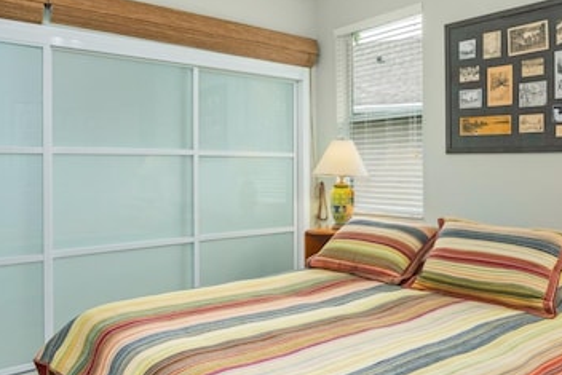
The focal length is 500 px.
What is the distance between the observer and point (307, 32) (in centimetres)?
432

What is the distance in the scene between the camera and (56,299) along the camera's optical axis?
3289mm

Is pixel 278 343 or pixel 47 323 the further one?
pixel 47 323

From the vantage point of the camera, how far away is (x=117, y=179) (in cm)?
347

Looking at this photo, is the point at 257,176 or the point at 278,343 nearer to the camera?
the point at 278,343

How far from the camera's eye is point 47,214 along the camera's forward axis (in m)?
3.20

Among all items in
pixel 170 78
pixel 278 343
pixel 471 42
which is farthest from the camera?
pixel 170 78

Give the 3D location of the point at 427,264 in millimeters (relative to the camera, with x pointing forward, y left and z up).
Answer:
(2488, -754, -391)

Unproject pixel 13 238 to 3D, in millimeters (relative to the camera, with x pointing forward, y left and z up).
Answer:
(3135, 1586, -302)

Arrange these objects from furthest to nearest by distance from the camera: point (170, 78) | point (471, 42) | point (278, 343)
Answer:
point (170, 78), point (471, 42), point (278, 343)

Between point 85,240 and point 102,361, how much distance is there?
1.70 metres

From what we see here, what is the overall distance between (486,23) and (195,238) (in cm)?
252

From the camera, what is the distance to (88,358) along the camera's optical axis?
193 centimetres

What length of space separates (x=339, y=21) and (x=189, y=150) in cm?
166

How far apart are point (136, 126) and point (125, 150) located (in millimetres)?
191

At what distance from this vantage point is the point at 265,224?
418 cm

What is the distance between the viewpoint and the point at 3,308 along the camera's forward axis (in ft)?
10.3

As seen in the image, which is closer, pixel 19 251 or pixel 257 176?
pixel 19 251

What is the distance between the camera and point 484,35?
3.02 metres

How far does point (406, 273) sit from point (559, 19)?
66.1 inches

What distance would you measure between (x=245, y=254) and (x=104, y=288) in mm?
1087

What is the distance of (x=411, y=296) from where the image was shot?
231 centimetres

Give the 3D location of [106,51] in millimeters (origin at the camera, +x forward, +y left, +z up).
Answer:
(3365, 1139, 900)
